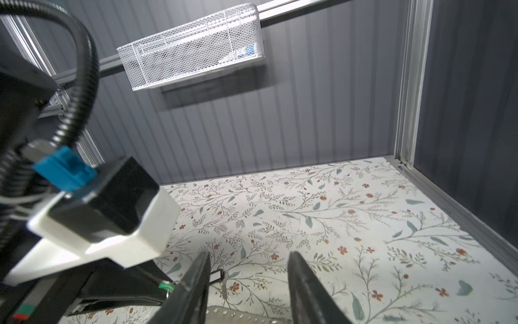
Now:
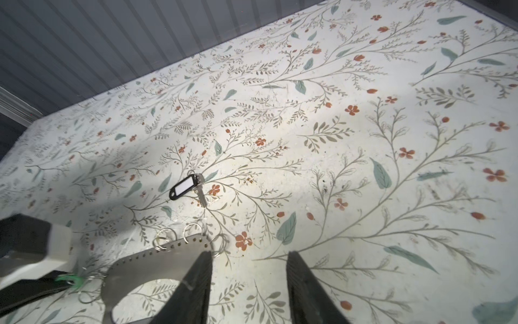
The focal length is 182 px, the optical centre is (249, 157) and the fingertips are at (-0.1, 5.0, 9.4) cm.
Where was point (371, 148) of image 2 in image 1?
[352, 284]
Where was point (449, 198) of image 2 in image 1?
out of view
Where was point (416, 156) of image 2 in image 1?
[384, 300]
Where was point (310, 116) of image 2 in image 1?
[312, 246]
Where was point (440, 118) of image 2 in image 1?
[402, 274]
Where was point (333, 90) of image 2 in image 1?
[331, 231]
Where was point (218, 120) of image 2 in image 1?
[246, 231]
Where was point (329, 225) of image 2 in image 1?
out of view
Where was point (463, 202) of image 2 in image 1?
out of view
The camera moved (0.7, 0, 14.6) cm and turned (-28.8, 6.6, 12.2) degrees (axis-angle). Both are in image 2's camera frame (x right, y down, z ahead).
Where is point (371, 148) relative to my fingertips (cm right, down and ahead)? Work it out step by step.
In image 1: (352, 284)
Lens distortion: small
Corrected for the turn = (352, 284) rotated by (28.8, -6.6, -12.2) degrees = (324, 157)
Parallax in x = 324 - 371 = -47 px
Pixels from centre = 324 - 249 = 75 px
Depth = (focal length × move right - pixels from centre × move ahead) / parallax = (182 × 0.7 - 75 × 14.6) / (-47) = (127.4 - 1095) / (-47) = -967.6 / (-47) = 20.6 cm
Right of the camera = (x - centre x) × depth / focal length = (371 - 249) × 20.6 / 182 = 13.8 cm
Down from the camera = (y - centre y) × depth / focal length = (148 - 157) × 20.6 / 182 = -1.0 cm
Offset = (right, down, depth) - fingertips = (13.8, -1.0, 20.6) - (-0.1, 5.0, 9.4) = (13.9, -6.0, 11.2) cm
Would the fingertips close on that exact spot? no
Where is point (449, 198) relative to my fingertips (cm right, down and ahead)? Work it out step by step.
In image 1: out of view, so can't triangulate
Depth by eye ≈ 16.2 cm
Right of the camera ≈ 17.9 cm
Down from the camera ≈ 3.4 cm
Offset = (right, down, depth) - fingertips = (17.9, 3.4, 16.2) - (-0.1, 5.0, 9.4) = (18.0, -1.6, 6.8) cm
Would the fingertips close on that exact spot? no
